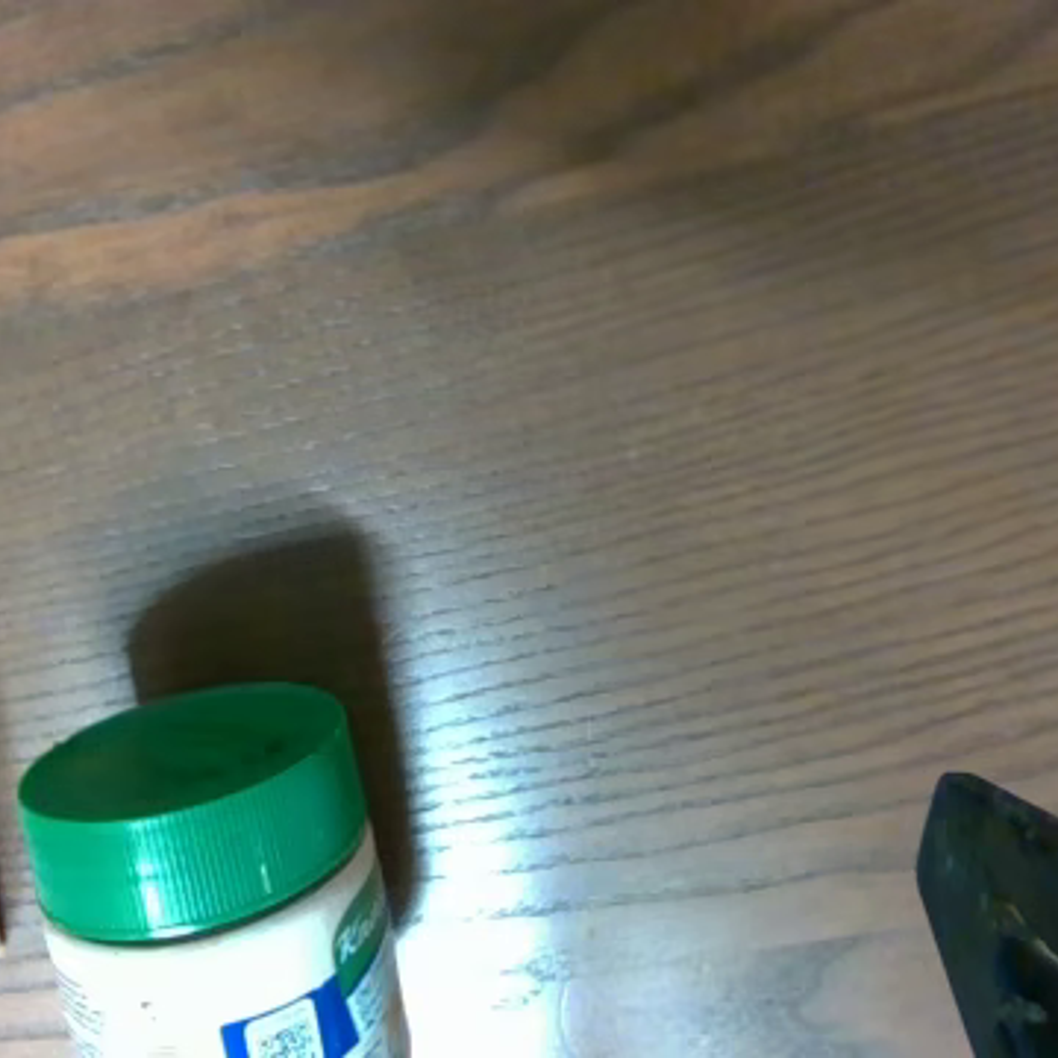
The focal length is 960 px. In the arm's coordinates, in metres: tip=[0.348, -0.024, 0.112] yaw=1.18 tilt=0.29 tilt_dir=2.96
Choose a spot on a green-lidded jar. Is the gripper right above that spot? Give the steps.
Green-lidded jar: pixel (189, 806)
Going straight down, the gripper lands at: (457, 602)
Gap right in the image ≈ -0.042 m
Gap up in the image ≈ -0.021 m
Image right, in the arm's axes = (cos(yaw), sin(yaw)) = (cos(1.18), sin(1.18)) = (0.381, 0.925)
Image up, in the arm's axes = (-sin(yaw), cos(yaw)) = (-0.925, 0.381)
Move = gap right * image right + gap up * image up = -0.042 * (0.381, 0.925) + (-0.021) * (-0.925, 0.381) = (0.003, -0.047) m
New position = tip + move = (0.348, -0.024) + (0.003, -0.047) = (0.351, -0.071) m
Length of the move = sqrt(0.003^2 + (-0.047)^2) = 0.047 m
Lined up (within 0.02 m)? 0.047 >= 0.02, so no
